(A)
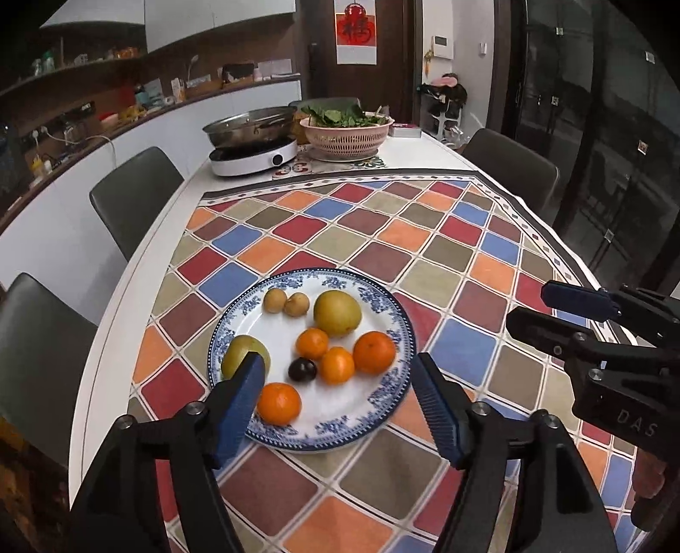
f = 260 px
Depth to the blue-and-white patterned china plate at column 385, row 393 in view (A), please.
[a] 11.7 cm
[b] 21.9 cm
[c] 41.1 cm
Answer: b
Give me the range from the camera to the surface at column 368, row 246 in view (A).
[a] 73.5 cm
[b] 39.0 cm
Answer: b
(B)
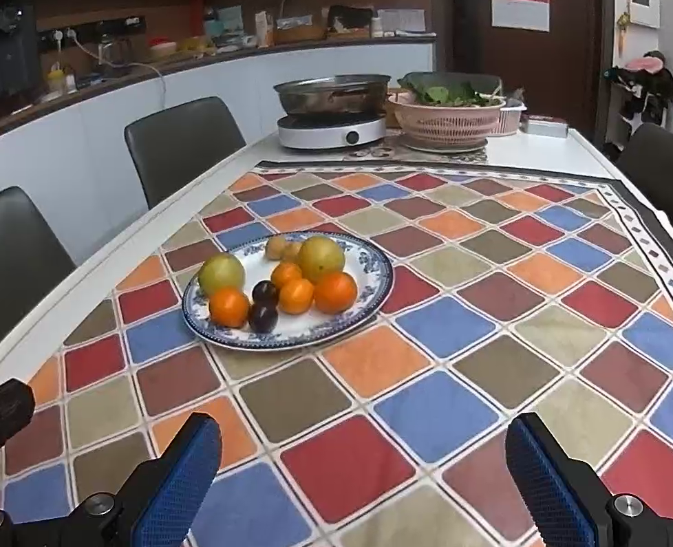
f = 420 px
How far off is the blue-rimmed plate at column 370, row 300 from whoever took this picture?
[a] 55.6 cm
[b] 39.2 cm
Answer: b
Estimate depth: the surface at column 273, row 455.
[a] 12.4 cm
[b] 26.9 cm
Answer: b
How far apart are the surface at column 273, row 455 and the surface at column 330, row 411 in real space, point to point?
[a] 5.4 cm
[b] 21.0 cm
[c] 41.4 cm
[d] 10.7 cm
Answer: a
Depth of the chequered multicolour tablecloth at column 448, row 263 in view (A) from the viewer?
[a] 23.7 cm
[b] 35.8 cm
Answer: b
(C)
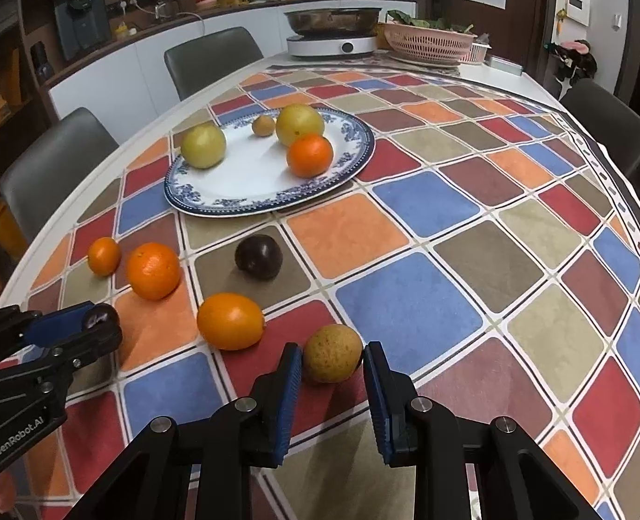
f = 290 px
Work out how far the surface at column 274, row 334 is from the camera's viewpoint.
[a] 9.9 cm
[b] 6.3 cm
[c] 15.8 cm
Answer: c
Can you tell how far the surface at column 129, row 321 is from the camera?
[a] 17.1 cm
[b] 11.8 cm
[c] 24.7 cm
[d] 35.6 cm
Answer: a
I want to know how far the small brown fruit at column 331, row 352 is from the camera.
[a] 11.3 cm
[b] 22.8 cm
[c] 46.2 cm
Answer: a
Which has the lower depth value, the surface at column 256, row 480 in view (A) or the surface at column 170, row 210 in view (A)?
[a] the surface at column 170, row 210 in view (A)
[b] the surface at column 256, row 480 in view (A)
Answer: b
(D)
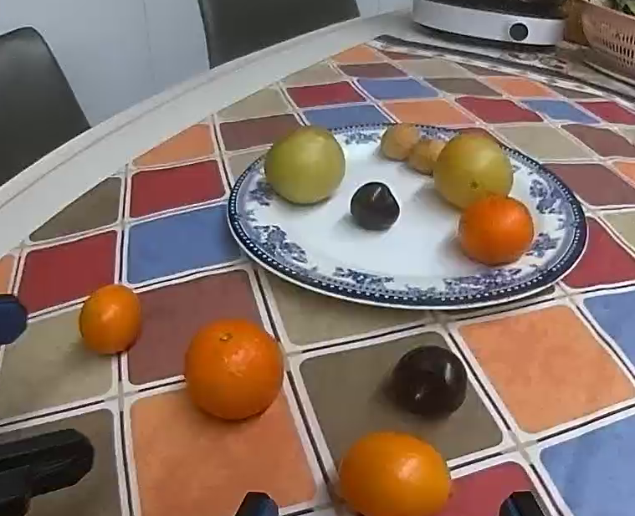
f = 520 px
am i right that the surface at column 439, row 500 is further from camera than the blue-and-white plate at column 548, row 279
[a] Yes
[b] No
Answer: b
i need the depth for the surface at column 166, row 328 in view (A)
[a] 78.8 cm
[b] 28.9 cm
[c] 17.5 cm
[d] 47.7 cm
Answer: b
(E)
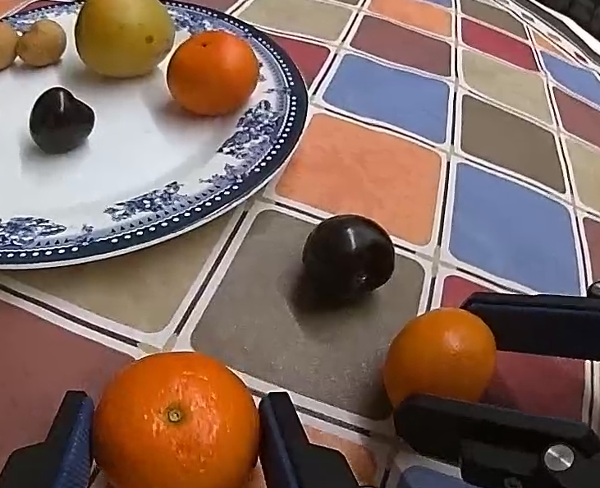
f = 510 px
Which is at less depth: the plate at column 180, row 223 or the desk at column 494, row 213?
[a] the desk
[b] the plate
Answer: b
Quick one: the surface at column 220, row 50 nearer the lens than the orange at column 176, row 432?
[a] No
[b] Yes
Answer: a
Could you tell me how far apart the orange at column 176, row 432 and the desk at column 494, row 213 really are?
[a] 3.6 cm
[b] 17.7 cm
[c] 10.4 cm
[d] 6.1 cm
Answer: b
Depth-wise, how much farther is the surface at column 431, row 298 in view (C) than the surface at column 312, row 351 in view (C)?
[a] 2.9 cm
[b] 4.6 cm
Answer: b
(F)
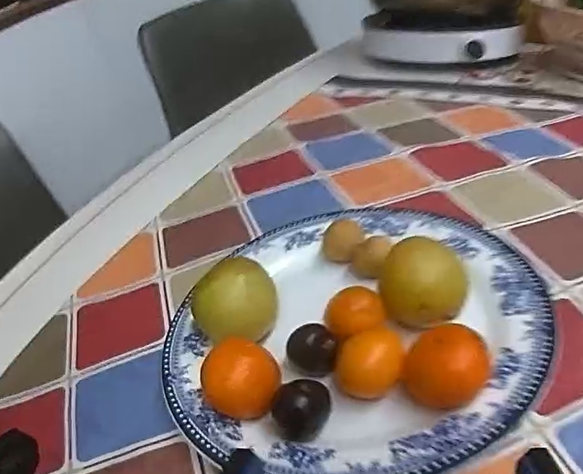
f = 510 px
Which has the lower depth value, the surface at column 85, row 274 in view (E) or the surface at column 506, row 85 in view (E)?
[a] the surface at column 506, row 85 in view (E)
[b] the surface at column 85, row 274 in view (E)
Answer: b
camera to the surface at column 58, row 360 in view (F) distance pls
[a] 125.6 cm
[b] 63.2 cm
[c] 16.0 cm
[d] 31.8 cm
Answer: d
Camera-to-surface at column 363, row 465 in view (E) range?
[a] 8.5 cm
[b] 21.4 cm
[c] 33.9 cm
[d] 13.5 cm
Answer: d
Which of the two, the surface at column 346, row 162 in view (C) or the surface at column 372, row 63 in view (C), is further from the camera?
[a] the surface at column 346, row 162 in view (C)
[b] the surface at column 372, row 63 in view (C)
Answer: b
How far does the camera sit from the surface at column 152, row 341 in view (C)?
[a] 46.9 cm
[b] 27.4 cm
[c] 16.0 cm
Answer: c
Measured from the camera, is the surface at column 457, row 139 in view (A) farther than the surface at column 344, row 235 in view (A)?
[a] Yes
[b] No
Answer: a
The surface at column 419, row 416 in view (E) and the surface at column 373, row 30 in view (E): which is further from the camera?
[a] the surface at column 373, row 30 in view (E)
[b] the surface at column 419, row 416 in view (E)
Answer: a
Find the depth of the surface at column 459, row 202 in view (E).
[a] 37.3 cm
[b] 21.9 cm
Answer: b
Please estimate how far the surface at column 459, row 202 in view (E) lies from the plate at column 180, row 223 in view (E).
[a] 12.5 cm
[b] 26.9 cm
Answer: a
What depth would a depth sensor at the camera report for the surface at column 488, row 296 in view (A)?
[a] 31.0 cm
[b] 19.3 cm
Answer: a
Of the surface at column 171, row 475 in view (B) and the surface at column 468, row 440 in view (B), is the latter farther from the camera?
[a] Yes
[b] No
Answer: a
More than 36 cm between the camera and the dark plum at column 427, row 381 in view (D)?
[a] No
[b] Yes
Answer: a
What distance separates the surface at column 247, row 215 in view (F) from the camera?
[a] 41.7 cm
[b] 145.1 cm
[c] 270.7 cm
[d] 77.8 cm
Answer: a
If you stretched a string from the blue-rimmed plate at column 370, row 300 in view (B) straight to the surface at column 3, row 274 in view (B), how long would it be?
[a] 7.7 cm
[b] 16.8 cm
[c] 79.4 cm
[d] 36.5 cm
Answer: c
